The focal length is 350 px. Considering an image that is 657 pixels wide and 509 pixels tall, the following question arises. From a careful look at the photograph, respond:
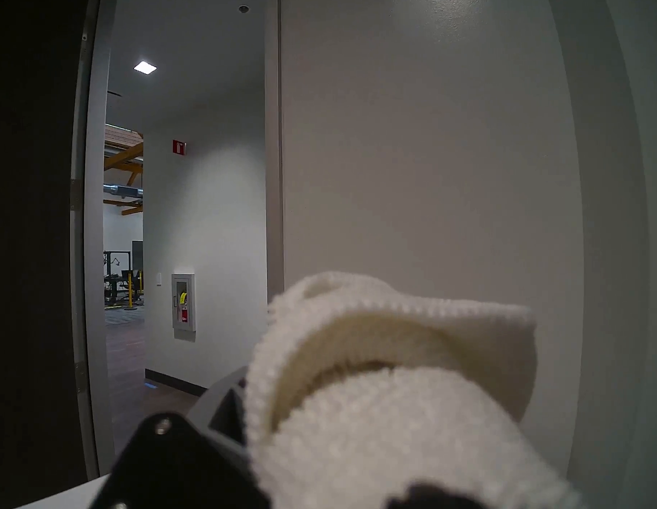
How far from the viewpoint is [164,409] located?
9.035ft

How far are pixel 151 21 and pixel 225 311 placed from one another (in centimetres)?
216.3

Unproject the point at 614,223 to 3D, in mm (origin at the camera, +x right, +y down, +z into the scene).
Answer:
(318, -35, 366)

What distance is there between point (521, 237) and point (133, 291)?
5.44m

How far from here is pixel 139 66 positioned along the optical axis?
2.35 meters

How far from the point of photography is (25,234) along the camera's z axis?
919 millimetres

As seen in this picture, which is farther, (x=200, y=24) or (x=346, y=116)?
(x=200, y=24)

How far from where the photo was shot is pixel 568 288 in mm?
395

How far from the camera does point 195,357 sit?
3.10m

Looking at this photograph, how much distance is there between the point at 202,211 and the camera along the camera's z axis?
3002 millimetres

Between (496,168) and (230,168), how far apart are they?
2.63 meters

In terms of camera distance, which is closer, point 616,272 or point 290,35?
point 616,272

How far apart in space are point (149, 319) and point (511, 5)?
152.29 inches

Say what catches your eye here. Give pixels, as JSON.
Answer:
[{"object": "bunched cloth", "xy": [396, 383]}]

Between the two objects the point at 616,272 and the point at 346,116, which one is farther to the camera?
the point at 346,116

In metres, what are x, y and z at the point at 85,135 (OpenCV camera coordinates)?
(-0.860, -0.432, 1.116)

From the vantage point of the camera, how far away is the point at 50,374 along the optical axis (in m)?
0.96

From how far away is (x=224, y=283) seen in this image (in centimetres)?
285.9
